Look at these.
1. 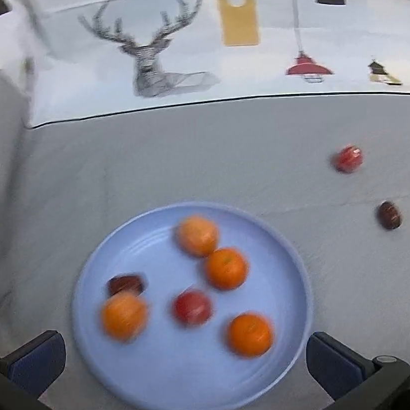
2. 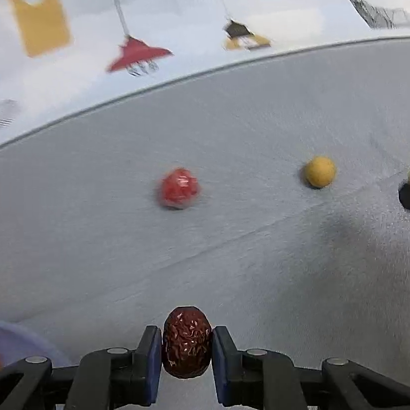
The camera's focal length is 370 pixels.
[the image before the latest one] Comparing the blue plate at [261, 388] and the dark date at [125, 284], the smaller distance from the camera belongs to the blue plate.
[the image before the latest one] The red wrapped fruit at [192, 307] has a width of 32 millimetres.
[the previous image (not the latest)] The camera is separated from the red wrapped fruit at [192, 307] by 294 millimetres.
